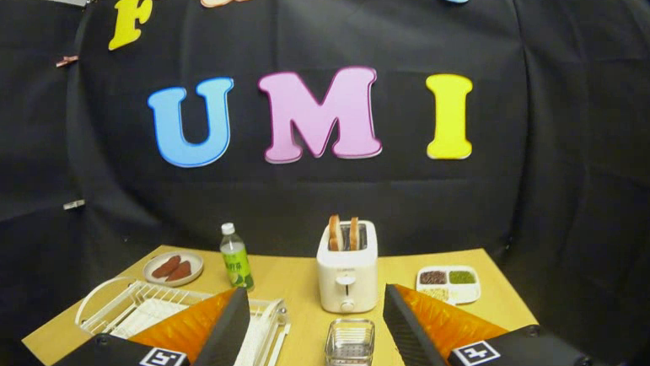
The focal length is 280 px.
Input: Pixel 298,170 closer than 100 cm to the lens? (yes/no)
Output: Yes.
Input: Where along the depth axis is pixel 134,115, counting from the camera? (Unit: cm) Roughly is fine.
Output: Looking through the camera, pixel 134,115 is about 81 cm away.
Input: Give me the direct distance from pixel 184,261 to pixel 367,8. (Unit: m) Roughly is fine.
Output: The distance separating pixel 184,261 and pixel 367,8 is roughly 1.09 m.
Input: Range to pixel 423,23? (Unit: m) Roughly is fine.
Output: Along the camera's viewing axis, pixel 423,23 is 0.71 m out.
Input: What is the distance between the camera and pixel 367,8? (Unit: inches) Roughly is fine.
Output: Measured from the camera, pixel 367,8 is 28 in away.
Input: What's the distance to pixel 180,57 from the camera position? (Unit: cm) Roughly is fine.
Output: The range from the camera to pixel 180,57 is 76 cm.
